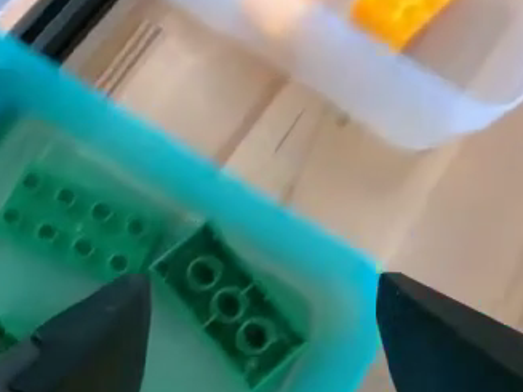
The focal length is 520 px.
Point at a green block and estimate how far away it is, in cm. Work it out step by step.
Position in the image: (231, 304)
Endpoints: (179, 243), (282, 366)
Apparent span = √((282 − 179)² + (366 − 243)²) = 160 px
Real span ≈ 6.4 cm
Depth = focal length × real span ÷ apparent span = 520 × 6.4 ÷ 160 = 20.8 cm
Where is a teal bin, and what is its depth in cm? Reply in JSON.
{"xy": [7, 194], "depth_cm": 23.7}
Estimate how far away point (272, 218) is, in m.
0.186
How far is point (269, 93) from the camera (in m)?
0.256
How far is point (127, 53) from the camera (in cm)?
25.9
